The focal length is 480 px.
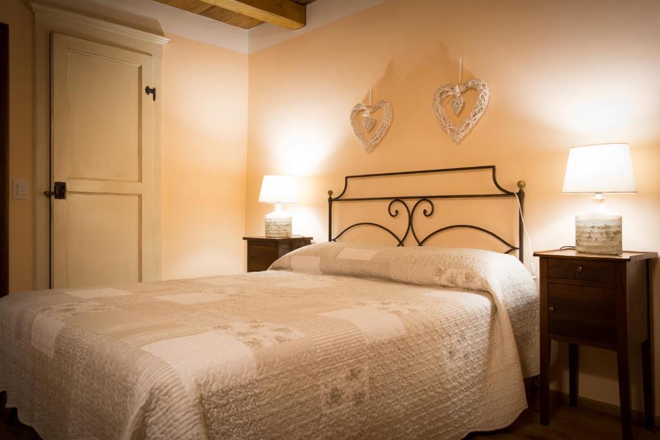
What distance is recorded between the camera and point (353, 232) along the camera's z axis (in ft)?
11.1

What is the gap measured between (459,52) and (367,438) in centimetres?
219

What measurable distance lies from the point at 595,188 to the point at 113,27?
322 centimetres

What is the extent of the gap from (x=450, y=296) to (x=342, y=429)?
83 centimetres

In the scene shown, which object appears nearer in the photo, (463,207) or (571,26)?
(571,26)

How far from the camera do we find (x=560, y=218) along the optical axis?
2385 millimetres

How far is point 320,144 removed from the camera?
3635mm

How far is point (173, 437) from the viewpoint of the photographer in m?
1.04

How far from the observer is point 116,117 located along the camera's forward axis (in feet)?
11.4

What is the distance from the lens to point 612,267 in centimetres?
189

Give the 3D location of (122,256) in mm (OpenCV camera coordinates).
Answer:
(-1499, 266, 3504)

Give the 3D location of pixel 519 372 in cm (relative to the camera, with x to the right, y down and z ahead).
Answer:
(77, 62, 197)

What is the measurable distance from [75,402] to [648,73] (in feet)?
8.24

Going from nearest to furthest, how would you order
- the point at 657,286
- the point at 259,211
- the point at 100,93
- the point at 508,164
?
the point at 657,286 → the point at 508,164 → the point at 100,93 → the point at 259,211

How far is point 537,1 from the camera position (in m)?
2.46

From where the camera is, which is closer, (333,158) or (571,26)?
(571,26)

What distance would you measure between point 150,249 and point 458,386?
2.64 meters

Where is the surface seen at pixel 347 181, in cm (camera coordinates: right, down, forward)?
(12, -27, 343)

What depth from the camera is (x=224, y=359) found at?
3.85ft

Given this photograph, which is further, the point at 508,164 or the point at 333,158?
the point at 333,158

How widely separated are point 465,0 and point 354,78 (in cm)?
90

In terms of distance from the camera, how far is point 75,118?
3.28 metres

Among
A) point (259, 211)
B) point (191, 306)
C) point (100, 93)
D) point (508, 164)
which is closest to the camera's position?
point (191, 306)
